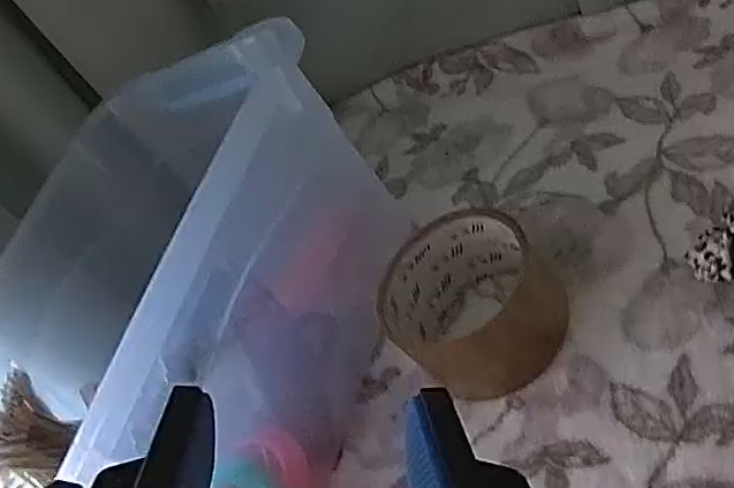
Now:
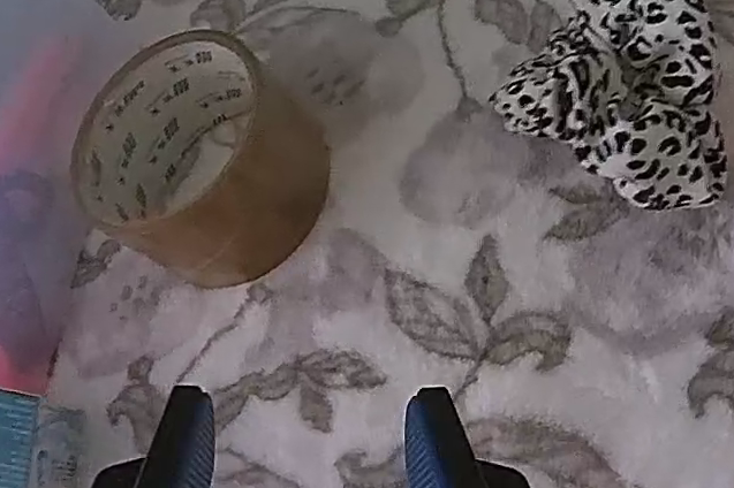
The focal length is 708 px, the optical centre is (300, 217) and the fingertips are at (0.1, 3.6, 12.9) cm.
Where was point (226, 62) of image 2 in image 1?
[495, 232]
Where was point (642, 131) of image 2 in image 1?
out of view
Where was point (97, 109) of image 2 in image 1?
[395, 265]
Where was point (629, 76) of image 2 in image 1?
out of view
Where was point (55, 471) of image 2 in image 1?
out of view
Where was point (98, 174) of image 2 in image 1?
[396, 313]
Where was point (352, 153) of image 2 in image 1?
[585, 301]
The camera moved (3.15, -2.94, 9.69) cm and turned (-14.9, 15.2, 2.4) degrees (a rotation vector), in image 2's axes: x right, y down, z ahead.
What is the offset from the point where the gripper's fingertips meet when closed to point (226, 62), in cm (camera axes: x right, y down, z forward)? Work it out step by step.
Match in image 1: (495, 232)
Lens distortion: too large to triangulate
Estimated depth ≈ 26.8 cm
Right of the camera ≈ -2.9 cm
Down from the camera ≈ -6.0 cm
From the fingertips = (right, down, depth) - fingertips = (-2.9, -6.0, 26.8) - (0.1, 3.6, 12.9) = (-3.0, -9.6, 13.9) cm
Is that point where the fingertips would close? no
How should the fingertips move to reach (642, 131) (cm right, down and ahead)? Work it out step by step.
Match in image 1: out of view, so can't triangulate
Estimated depth ≈ 17.6 cm
Right of the camera ≈ 9.3 cm
Down from the camera ≈ -2.3 cm
From the fingertips = (right, down, depth) - fingertips = (9.3, -2.3, 17.6) - (0.1, 3.6, 12.9) = (9.2, -5.9, 4.7) cm
Is that point where the fingertips would close? no
